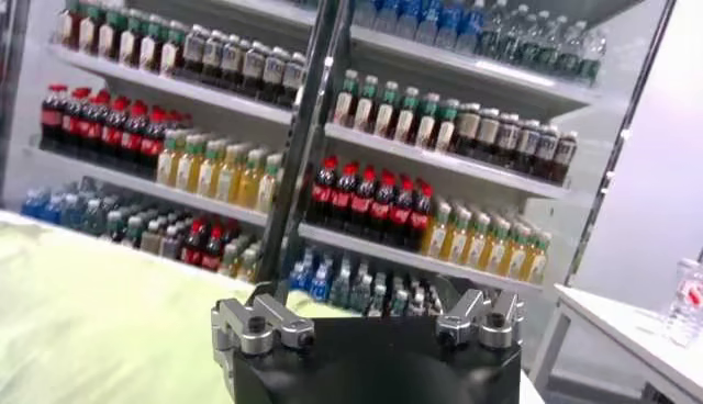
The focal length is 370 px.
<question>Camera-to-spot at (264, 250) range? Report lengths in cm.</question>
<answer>Approx. 98 centimetres.</answer>
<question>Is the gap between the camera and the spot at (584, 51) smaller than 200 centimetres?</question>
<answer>Yes.</answer>
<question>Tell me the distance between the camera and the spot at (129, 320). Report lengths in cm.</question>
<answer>Approx. 35 centimetres.</answer>
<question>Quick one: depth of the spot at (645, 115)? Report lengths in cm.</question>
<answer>Approx. 165 centimetres.</answer>
